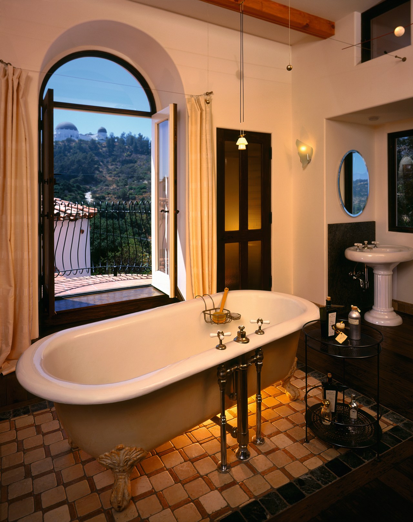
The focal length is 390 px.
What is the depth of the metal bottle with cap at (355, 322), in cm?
229.5
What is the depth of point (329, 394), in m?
2.371
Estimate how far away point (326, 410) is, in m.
2.387
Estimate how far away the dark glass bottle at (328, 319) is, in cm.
232.2
